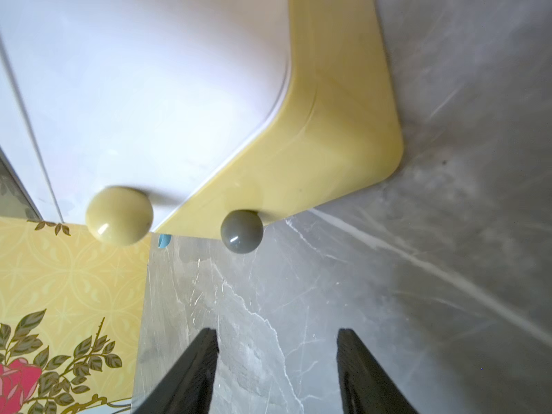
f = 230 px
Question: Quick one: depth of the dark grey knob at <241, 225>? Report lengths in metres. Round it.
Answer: approximately 0.15 metres

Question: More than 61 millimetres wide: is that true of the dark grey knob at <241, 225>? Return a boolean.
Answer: false

